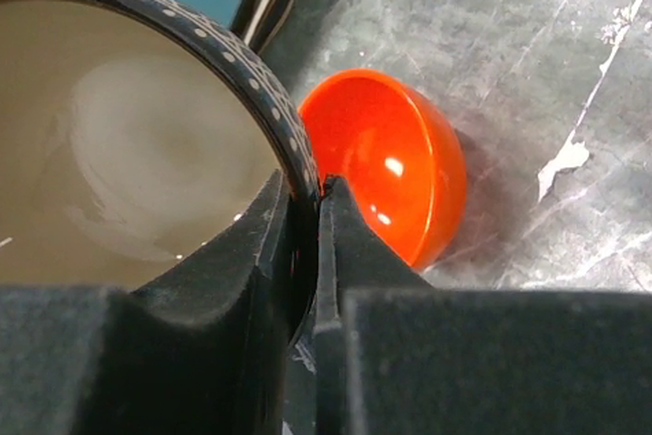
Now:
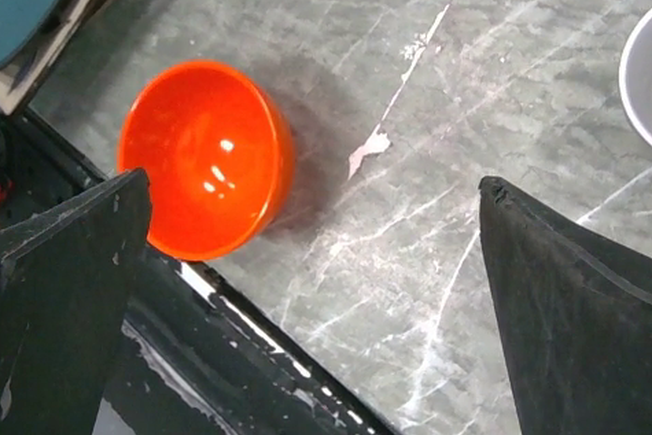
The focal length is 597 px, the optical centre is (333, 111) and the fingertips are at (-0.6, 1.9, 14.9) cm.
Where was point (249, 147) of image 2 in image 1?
[413, 167]
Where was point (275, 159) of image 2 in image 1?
[433, 178]
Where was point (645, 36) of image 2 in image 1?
out of view
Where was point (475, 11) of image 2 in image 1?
out of view
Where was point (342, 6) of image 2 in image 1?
out of view
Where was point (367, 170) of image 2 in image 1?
[561, 190]
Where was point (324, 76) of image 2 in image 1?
[503, 76]
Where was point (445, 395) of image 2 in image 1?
out of view
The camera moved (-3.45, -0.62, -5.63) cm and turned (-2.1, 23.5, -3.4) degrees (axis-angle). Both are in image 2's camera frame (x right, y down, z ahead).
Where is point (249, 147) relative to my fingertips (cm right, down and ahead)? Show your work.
Match in image 1: (413, 167)
Lens distortion: small
Without the rotation = (413, 167) rotated by (2.1, -23.5, 3.4) degrees = (161, 143)
Disparity in x = 161 - 249 = -88 px
Pixels from centre = 161 - 333 = -172 px
Depth = (focal length · move right - pixels from centre · move ahead) / disparity = (597 · (-3.45) - (-172) · (-5.63)) / (-88) = (-2059.65 - 968.36) / (-88) = -3028.01 / (-88) = 34.4 cm
Right of the camera = (x - centre x) · depth / focal length = (249 - 333) · 34.4 / 597 = -4.8 cm
Down from the camera = (y - centre y) · depth / focal length = (147 - 111) · 34.4 / 597 = 2.1 cm
From the fingertips = (right, down, depth) - fingertips = (-4.8, 2.1, 34.4) - (-0.6, 1.9, 14.9) = (-4.2, 0.2, 19.5) cm
If I closed now, would that point be between the fingertips? no
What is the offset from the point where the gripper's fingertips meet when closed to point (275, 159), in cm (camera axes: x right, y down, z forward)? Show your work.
Match in image 1: (433, 178)
Lens distortion: small
Without the rotation = (433, 178) rotated by (2.1, -23.5, 3.4) degrees = (181, 155)
Disparity in x = 181 - 275 = -94 px
Pixels from centre = 181 - 333 = -152 px
Depth = (focal length · move right - pixels from centre · move ahead) / disparity = (597 · (-3.45) - (-152) · (-5.63)) / (-94) = (-2059.65 - 855.76) / (-94) = -2915.41 / (-94) = 31.0 cm
Right of the camera = (x - centre x) · depth / focal length = (275 - 333) · 31.0 / 597 = -3.0 cm
Down from the camera = (y - centre y) · depth / focal length = (159 - 111) · 31.0 / 597 = 2.5 cm
From the fingertips = (right, down, depth) - fingertips = (-3.0, 2.5, 31.0) - (-0.6, 1.9, 14.9) = (-2.4, 0.6, 16.1) cm
If I closed now, would that point be between the fingertips? no
